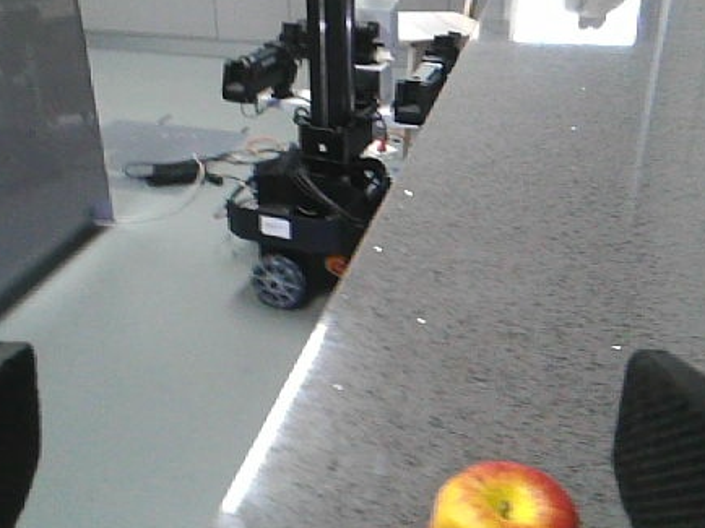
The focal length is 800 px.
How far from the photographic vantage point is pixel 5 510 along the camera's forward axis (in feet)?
0.367

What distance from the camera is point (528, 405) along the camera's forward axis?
21.17 inches

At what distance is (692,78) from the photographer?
1124 millimetres

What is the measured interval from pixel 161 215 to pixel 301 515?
232.2 centimetres

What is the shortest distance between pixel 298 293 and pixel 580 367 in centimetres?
157.9

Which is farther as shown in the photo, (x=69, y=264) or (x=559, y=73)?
(x=69, y=264)

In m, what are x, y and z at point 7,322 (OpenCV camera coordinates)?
(-0.921, 0.155, 2.152)

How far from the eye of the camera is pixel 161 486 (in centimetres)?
164.0

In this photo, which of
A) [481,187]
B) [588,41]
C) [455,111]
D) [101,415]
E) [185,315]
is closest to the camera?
[481,187]

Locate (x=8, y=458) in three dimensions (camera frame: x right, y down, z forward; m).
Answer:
(-0.046, 0.026, 0.110)

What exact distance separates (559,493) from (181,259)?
2.128 m

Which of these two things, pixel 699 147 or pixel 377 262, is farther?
pixel 699 147

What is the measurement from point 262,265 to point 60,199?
0.689 meters

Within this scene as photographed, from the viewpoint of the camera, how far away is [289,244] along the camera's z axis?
2088 mm

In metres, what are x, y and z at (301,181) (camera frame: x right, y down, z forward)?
(-0.137, -0.221, 2.129)

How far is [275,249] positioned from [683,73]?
1236 mm

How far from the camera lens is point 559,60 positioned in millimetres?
1221

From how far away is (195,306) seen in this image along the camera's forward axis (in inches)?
86.47

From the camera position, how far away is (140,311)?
2.178 meters

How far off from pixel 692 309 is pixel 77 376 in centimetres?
161.9

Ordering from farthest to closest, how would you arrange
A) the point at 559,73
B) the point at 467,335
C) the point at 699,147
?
the point at 559,73 → the point at 699,147 → the point at 467,335

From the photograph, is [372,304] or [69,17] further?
[69,17]

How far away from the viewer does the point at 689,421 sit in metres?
0.102
